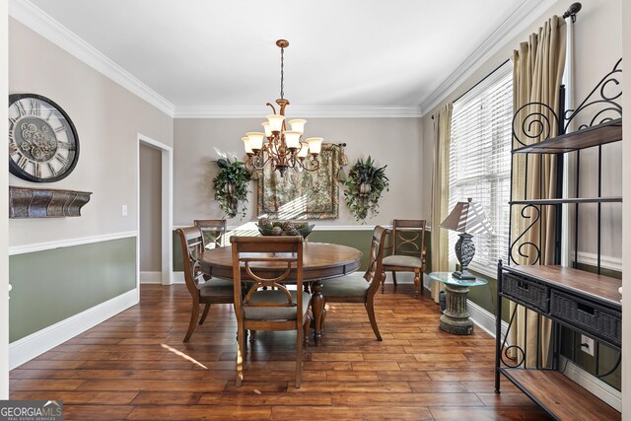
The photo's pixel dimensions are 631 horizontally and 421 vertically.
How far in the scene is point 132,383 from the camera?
209 cm

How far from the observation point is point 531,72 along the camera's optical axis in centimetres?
226

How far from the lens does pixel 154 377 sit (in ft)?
7.11

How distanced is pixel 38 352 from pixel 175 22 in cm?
281

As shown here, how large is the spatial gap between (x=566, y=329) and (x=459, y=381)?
2.44 feet

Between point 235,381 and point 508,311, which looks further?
point 508,311

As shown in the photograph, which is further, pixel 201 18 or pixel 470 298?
pixel 470 298

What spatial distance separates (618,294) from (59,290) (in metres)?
3.73

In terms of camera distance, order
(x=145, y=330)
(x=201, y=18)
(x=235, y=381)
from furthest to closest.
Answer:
(x=145, y=330) > (x=201, y=18) > (x=235, y=381)

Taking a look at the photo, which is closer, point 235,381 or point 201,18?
point 235,381

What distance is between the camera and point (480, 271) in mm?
3135

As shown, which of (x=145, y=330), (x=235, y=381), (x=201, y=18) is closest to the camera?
(x=235, y=381)

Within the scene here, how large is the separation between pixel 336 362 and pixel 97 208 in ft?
8.95

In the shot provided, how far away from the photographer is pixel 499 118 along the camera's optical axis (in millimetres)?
2881

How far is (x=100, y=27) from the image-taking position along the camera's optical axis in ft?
8.71

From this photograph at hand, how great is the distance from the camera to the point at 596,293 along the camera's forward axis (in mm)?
1358

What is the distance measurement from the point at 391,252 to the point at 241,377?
3.16m

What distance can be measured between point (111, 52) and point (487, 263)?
13.7ft

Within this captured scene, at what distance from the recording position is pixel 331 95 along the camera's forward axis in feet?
13.9

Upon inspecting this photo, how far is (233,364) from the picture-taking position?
234 centimetres

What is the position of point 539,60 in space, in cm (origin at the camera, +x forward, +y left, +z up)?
(214, -151, 101)

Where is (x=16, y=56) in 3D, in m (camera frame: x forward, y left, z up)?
(2.31, 2.17, 1.11)

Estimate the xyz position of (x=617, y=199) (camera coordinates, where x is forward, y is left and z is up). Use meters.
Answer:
(1.40, -1.33, 0.05)
